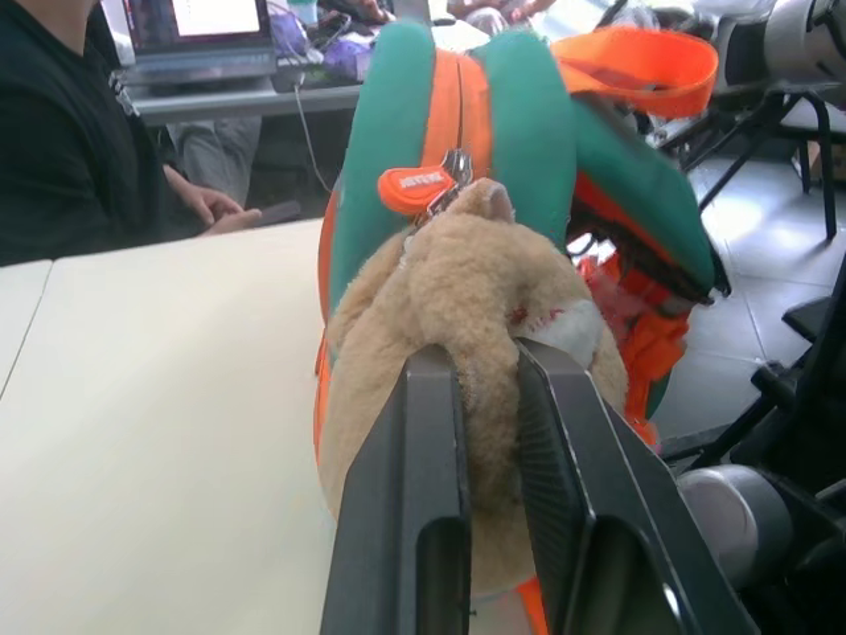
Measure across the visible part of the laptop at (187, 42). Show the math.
Actual size: about 24.5 cm
Edge pixels: (132, 42), (272, 42)
Size in the image = 272 - 132 = 140 px
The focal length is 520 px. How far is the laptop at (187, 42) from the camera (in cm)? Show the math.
Distance = focal length * actual size / size in the image = 520 * 24.5 / 140 = 91.0 cm
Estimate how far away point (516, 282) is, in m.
0.100
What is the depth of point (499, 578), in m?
0.087
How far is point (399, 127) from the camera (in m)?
0.160
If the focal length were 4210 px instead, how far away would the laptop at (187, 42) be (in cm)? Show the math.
Distance = focal length * actual size / size in the image = 4210 * 24.5 / 140 = 736.8 cm
